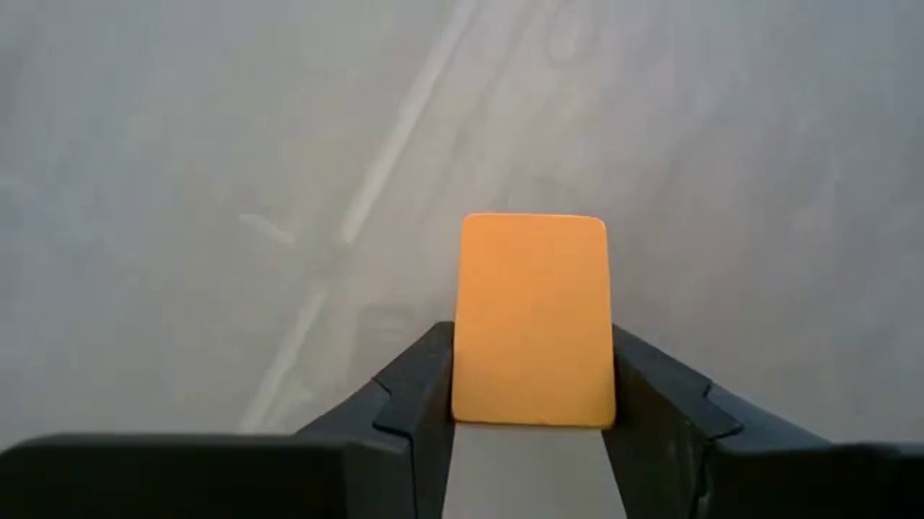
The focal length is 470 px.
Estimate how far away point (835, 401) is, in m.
0.150
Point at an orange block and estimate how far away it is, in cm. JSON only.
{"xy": [534, 379], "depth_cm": 8.5}
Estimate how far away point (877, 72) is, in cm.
15.2
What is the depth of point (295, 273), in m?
0.160
